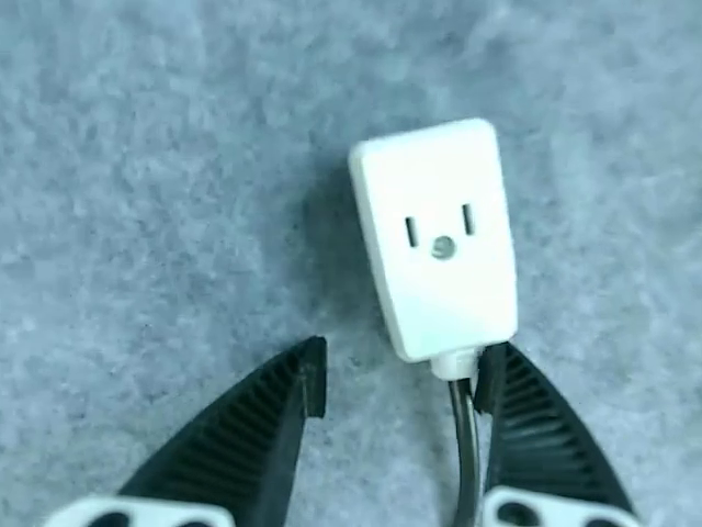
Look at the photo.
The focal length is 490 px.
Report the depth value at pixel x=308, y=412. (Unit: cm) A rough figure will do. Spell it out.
twelve centimetres

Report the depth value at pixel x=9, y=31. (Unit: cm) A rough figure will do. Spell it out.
twelve centimetres

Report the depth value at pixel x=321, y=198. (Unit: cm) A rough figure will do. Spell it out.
fourteen centimetres

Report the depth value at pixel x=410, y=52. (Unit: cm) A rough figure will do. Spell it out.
thirteen centimetres

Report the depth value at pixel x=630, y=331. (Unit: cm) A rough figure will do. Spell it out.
fifteen centimetres

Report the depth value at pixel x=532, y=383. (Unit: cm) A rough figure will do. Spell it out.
ten centimetres

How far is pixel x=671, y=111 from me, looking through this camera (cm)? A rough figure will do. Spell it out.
fourteen centimetres

